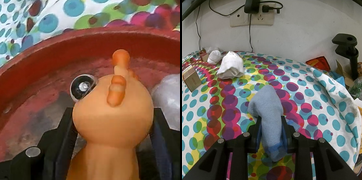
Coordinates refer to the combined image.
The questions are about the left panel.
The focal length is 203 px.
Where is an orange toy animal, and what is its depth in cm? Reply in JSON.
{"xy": [111, 134], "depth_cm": 9.3}
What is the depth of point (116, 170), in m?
0.09
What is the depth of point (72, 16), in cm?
22.4
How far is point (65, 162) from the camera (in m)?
0.08
